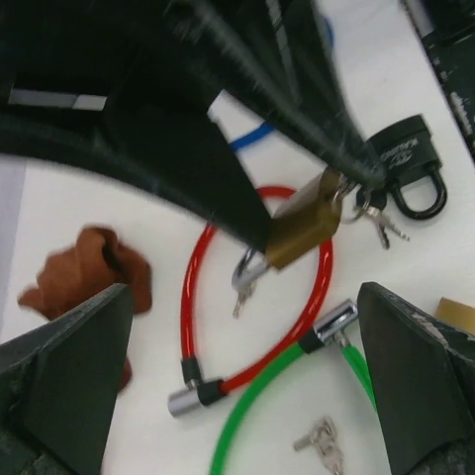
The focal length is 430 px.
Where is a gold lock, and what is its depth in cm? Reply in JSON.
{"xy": [307, 217], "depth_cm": 15.9}
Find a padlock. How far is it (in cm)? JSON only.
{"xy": [409, 157], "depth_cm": 35.6}
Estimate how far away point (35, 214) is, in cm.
75.6
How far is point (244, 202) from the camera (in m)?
0.179
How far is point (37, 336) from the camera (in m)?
0.097
